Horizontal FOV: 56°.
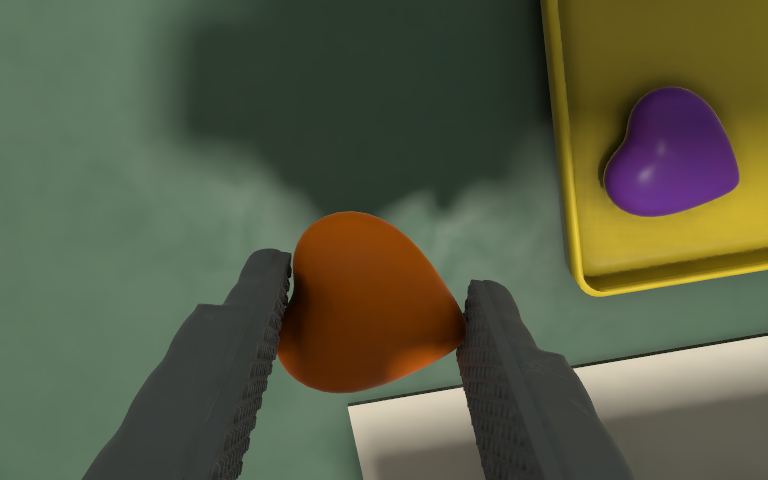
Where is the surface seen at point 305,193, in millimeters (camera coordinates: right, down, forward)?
(-33, -19, 303)

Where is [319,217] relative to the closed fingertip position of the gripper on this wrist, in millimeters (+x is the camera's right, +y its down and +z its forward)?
(-25, -28, 99)

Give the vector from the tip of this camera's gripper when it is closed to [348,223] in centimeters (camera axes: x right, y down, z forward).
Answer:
(-0.7, -2.3, -2.2)

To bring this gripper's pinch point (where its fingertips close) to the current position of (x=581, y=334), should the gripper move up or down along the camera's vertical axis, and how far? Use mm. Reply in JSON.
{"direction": "down", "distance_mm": 24}

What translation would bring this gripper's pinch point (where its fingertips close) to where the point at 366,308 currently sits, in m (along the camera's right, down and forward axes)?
(-0.002, -0.001, -0.021)

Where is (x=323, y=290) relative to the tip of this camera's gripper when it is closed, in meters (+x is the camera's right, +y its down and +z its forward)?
(-0.013, -0.005, -0.022)

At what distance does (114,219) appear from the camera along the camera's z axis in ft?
1.001

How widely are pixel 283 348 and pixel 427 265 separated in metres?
0.044

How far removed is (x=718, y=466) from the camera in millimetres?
340

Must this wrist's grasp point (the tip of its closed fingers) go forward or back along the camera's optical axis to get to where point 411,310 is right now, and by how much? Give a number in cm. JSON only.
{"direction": "back", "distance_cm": 2.0}

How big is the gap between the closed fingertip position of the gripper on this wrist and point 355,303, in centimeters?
2.2

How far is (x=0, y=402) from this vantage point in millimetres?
329

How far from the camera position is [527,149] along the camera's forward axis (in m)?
0.299

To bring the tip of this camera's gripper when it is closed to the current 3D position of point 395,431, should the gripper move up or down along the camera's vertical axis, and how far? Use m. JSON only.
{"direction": "down", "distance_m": 0.069}

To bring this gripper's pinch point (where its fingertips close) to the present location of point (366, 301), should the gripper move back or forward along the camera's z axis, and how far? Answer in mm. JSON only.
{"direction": "back", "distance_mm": 22}

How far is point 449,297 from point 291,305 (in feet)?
0.138

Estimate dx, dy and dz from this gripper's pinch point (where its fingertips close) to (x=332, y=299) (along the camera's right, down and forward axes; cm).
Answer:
(-1.1, -0.3, -2.2)

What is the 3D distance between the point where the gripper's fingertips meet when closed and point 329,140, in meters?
0.109

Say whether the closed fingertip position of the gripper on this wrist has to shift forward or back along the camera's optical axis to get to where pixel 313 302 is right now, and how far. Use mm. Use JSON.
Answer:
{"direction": "back", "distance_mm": 20}

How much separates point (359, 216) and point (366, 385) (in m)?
0.046
